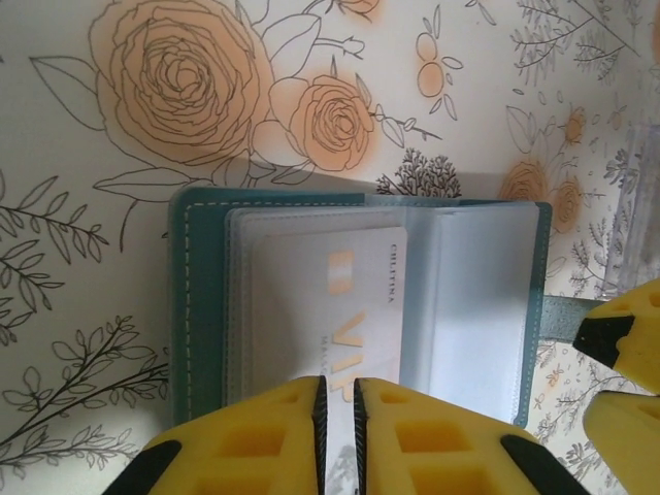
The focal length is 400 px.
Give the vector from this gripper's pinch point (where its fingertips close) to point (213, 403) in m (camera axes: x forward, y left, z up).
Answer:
(0.002, 0.030, -0.003)

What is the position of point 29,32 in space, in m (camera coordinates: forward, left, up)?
(0.074, 0.056, 0.040)

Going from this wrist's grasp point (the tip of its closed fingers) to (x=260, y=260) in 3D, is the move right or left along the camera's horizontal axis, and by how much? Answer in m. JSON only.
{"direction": "left", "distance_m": 0.019}

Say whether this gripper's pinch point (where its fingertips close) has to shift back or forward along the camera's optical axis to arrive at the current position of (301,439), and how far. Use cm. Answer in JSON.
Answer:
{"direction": "back", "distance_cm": 3.0}

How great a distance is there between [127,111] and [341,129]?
0.185 feet

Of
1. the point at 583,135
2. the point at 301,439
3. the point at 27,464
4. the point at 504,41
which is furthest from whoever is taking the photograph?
the point at 583,135

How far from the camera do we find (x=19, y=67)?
7.4 cm

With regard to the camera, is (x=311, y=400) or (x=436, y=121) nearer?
(x=311, y=400)

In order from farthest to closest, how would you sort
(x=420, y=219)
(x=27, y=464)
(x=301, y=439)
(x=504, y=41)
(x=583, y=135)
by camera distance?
1. (x=583, y=135)
2. (x=504, y=41)
3. (x=420, y=219)
4. (x=27, y=464)
5. (x=301, y=439)

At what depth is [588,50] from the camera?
0.191 m

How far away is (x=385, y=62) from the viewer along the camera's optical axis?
0.400 feet

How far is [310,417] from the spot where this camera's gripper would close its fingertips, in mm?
24

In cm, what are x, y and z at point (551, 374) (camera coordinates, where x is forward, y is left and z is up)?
(22.2, -12.2, -7.1)

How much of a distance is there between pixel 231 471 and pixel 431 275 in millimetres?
89

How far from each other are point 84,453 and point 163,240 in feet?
0.168

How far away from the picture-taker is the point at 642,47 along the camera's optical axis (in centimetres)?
22.5

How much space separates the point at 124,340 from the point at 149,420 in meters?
0.022

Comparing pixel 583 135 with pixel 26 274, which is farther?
pixel 583 135

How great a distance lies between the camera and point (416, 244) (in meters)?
0.128

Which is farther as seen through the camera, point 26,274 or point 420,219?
point 420,219

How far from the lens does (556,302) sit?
17.9 centimetres

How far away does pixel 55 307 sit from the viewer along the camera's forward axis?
0.271 feet

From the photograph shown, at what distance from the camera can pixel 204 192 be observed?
91mm

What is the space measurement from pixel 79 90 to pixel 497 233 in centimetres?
12.9

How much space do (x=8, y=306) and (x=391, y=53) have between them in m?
0.117

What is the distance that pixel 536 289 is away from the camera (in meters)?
0.164

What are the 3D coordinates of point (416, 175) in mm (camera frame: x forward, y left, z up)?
(137, -28, 25)
